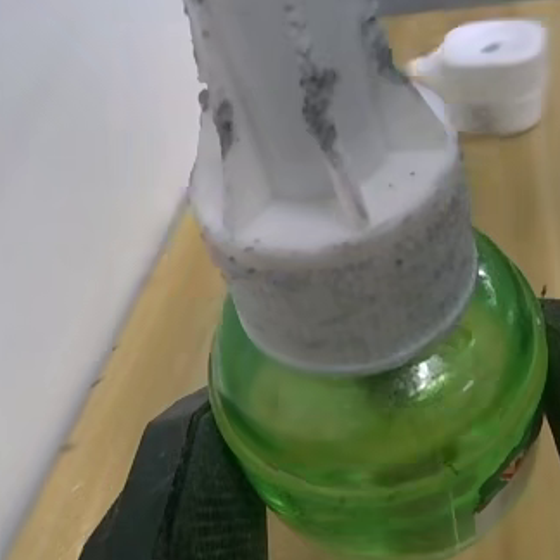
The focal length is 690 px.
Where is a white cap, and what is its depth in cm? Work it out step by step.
Location: (330, 196)
Endpoints: (197, 152), (435, 118)
Size in the image = sqrt((435 - 197)**2 + (152 - 118)**2) = 240 px
Actual size ~ 2.3 cm
Depth = focal length * actual size / size in the image = 690 * 2.3 / 240 = 6.6 cm
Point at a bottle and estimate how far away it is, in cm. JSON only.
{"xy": [381, 355], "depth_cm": 6.7}
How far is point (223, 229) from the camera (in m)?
0.064
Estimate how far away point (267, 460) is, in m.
0.076
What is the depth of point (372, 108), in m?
0.063
